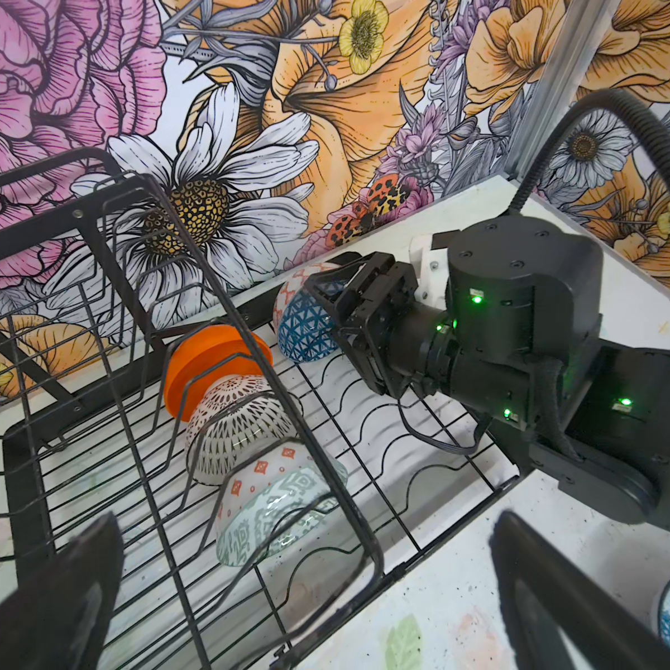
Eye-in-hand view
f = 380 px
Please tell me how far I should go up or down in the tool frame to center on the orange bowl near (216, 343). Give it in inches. Move 3 inches down.
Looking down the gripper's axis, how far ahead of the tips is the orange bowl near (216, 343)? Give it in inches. Roughly 9 inches.
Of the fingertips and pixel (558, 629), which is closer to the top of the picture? The fingertips are closer to the top edge than pixel (558, 629).
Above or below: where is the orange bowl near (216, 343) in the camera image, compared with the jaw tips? The orange bowl near (216, 343) appears above the jaw tips in the camera image.
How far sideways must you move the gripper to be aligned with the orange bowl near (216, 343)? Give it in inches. Should be 3 inches to the left.
